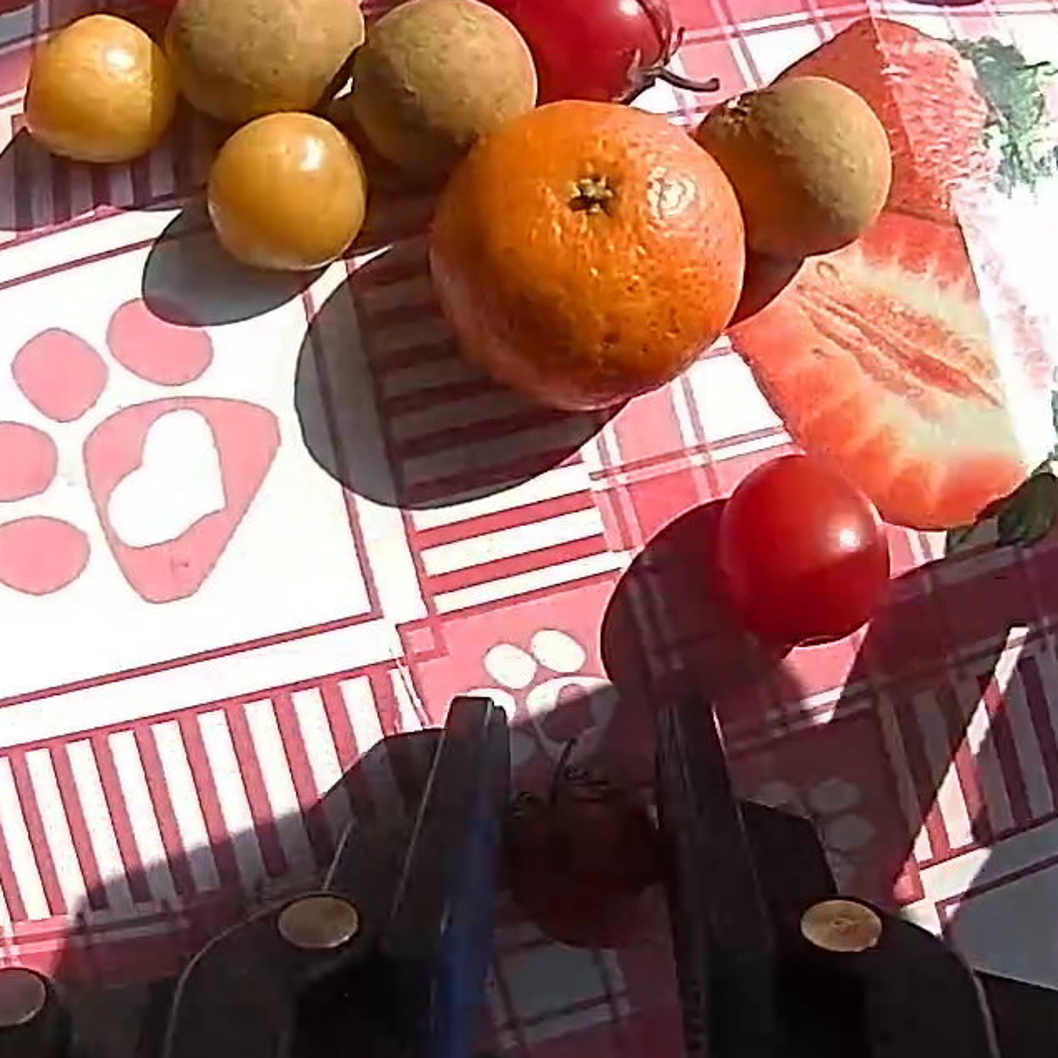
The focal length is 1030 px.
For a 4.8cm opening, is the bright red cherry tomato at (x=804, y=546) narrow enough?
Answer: Yes.
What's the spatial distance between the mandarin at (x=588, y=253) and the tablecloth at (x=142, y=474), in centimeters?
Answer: 6.9cm.
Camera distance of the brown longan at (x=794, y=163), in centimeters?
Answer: 12.9cm.
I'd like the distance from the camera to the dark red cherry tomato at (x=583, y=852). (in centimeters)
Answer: 11.8cm.
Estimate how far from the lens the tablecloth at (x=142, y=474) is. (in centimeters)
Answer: 13.3cm.
